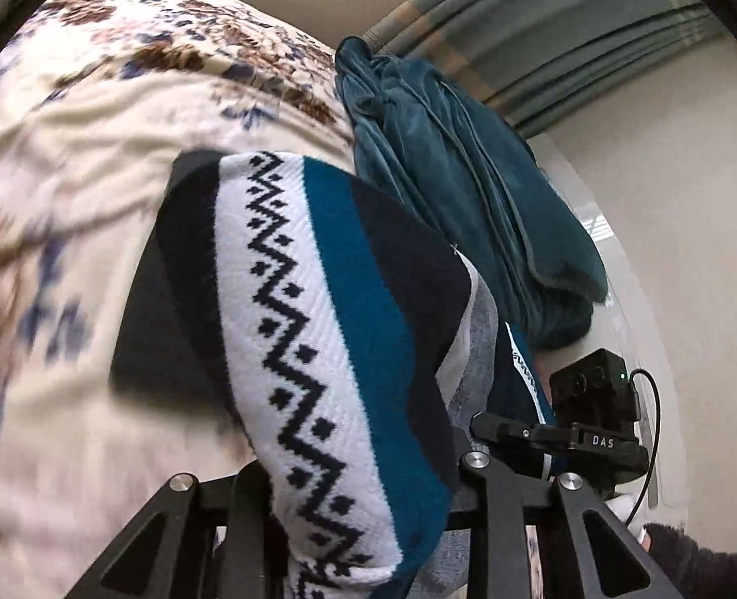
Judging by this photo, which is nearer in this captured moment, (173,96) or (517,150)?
(173,96)

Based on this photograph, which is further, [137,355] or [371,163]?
[371,163]

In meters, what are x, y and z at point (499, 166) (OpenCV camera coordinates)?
(0.297, -0.307, 0.632)

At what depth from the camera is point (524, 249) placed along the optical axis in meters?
0.542

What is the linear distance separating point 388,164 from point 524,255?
306 millimetres

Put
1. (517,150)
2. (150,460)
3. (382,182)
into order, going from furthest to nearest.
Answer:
(517,150)
(382,182)
(150,460)

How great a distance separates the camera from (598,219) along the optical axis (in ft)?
3.177

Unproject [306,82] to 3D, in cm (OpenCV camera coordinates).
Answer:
(-13.7, -47.7, 56.5)

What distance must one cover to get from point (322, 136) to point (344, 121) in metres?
0.125

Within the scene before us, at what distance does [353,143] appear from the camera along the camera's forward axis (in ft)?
1.899

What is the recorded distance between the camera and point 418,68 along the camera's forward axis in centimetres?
70.3

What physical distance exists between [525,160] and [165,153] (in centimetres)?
77.9

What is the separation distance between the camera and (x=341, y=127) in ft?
1.913

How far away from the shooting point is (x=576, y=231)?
585mm

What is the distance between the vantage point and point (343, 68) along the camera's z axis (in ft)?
2.275

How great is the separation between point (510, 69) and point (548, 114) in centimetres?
30.9

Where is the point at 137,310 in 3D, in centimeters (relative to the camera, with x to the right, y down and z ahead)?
(-18.2, 0.6, 20.0)

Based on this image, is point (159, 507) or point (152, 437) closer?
point (159, 507)

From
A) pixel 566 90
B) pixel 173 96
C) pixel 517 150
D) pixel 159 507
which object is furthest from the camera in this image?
pixel 566 90

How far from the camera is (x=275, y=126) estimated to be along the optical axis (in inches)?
17.20

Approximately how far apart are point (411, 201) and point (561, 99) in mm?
1248

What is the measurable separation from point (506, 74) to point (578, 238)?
94.4 cm

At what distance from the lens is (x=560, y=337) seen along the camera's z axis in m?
0.872
